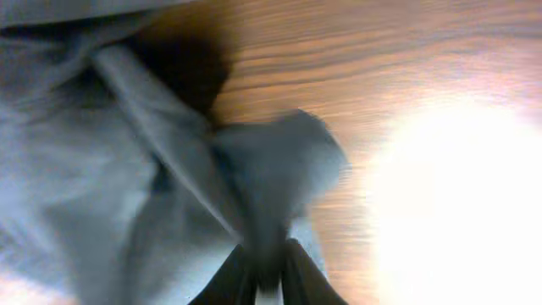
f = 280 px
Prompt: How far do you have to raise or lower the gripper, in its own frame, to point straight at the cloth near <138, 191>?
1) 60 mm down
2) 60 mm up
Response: 1

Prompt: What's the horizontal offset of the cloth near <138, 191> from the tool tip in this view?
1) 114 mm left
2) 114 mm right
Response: 1

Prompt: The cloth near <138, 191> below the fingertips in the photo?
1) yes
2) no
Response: 2

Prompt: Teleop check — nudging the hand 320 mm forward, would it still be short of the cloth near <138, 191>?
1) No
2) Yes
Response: 1

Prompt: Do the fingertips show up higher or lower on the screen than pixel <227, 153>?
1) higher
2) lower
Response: 2

